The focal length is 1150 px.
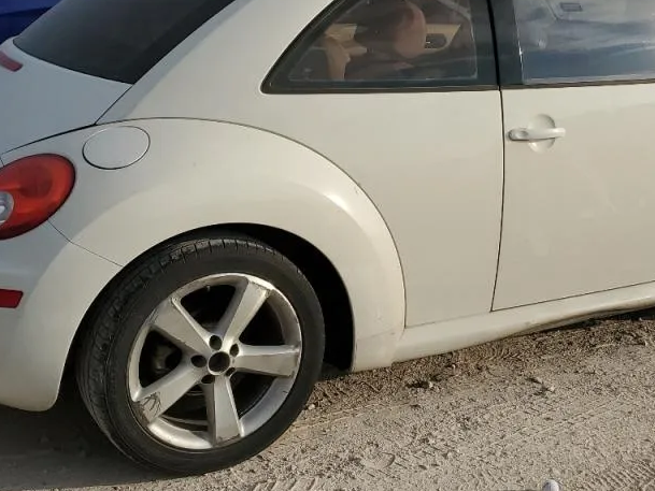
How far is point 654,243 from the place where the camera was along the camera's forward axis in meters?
4.15

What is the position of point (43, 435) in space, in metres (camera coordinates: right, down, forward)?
(-0.91, 0.61, 3.77)

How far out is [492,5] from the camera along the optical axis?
3815 mm

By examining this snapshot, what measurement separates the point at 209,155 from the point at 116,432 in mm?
841

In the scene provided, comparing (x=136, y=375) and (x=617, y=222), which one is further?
(x=617, y=222)

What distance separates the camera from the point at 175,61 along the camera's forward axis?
347cm

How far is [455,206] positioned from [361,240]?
36 centimetres

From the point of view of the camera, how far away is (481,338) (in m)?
3.87

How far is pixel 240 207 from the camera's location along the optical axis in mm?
3306

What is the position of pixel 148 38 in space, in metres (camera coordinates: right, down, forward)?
(-0.57, -0.66, 3.64)

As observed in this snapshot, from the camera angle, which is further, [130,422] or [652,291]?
[652,291]

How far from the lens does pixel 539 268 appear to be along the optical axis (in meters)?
3.91

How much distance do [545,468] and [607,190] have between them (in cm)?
100

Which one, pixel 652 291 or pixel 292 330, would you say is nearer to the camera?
pixel 292 330

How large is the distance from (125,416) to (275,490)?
1.67ft

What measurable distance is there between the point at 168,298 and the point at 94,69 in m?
0.84

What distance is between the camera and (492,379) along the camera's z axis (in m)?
4.21

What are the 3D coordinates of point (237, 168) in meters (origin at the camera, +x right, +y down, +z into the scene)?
(-0.26, -0.22, 3.32)

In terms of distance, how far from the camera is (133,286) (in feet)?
10.7

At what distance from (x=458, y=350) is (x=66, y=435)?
4.88 feet

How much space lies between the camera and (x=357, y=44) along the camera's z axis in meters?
3.63
